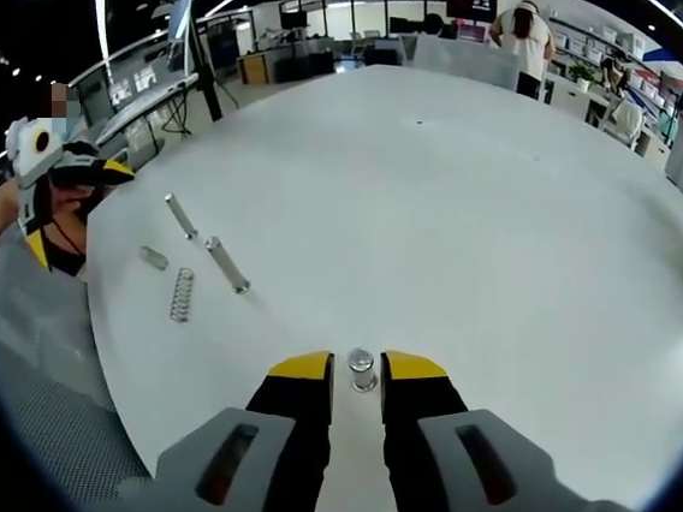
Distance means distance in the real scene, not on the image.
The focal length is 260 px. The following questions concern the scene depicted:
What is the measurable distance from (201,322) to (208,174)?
26.8cm

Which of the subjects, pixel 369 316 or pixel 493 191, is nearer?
pixel 369 316

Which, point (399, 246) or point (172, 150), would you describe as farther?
point (172, 150)

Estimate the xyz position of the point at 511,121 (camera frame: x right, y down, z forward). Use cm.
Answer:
(38.6, -29.9, 42.3)

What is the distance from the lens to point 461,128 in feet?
1.28

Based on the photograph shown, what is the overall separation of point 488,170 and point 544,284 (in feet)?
0.62

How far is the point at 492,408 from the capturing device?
12.8 cm

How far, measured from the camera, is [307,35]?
3.87 meters

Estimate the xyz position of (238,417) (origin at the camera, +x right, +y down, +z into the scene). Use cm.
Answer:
(-3.0, 4.7, 5.9)

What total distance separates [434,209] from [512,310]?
13.3 cm

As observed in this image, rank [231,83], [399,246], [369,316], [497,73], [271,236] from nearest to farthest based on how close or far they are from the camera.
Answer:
1. [369,316]
2. [399,246]
3. [271,236]
4. [497,73]
5. [231,83]

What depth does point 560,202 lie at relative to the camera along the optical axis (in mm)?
244

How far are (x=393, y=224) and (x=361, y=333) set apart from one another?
116 mm

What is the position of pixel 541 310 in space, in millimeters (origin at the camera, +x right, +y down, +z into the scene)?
(170, 50, 164)

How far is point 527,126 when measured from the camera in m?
0.41

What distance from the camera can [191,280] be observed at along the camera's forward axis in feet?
0.73

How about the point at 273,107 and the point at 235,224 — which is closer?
the point at 235,224

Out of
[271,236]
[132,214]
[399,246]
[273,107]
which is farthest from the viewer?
[273,107]

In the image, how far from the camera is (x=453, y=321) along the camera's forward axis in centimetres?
17.5

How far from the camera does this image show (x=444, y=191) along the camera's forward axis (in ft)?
0.89

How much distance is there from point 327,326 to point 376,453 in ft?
0.33

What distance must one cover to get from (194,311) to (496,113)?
68.4 cm

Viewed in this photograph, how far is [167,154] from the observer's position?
47.2cm
